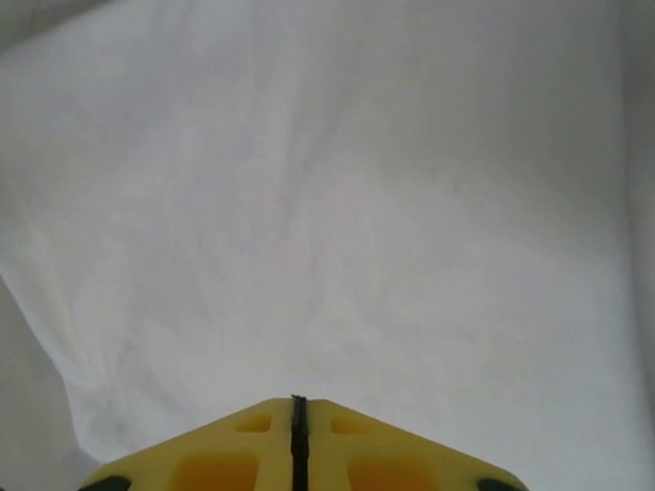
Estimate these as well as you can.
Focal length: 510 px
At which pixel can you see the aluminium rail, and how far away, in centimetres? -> There isn't an aluminium rail in this view.
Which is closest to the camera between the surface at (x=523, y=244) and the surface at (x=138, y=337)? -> The surface at (x=523, y=244).
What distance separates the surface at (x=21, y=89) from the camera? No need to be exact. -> Approx. 27 centimetres.
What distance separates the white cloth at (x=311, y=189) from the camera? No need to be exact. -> Approx. 18 centimetres.
